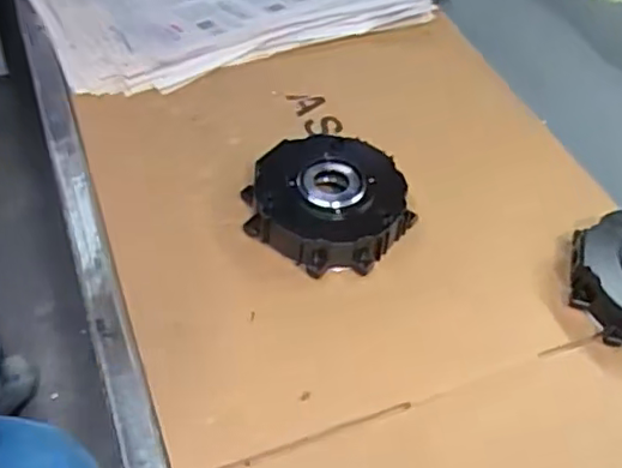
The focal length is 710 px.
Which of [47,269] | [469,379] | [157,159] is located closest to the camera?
[469,379]

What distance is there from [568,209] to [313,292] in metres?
0.334

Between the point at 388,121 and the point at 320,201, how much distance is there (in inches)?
7.00

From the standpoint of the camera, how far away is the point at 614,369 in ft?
2.368

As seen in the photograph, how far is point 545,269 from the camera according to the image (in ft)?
2.639

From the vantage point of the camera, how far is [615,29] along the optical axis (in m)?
1.229

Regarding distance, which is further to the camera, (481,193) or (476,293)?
(481,193)

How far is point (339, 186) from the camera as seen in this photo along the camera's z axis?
806 mm

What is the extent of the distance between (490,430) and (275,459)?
0.662 ft

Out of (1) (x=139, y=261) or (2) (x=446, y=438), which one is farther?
(1) (x=139, y=261)

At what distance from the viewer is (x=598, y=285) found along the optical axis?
2.428ft

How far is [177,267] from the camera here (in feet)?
2.538

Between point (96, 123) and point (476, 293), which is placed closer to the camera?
point (476, 293)

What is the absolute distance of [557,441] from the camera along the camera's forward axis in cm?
66.6

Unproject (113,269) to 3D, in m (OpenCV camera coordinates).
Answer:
(-0.211, 0.037, 0.767)

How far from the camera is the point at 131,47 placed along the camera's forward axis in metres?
0.958

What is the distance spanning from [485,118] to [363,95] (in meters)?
0.165

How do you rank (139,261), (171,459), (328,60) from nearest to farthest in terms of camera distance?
(171,459), (139,261), (328,60)

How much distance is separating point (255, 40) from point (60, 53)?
0.272 meters

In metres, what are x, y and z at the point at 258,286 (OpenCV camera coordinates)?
(-0.056, 0.055, 0.766)

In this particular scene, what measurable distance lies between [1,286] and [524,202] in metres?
1.426

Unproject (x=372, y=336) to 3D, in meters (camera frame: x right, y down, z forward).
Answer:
(0.062, 0.104, 0.727)

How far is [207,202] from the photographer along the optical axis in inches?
32.71
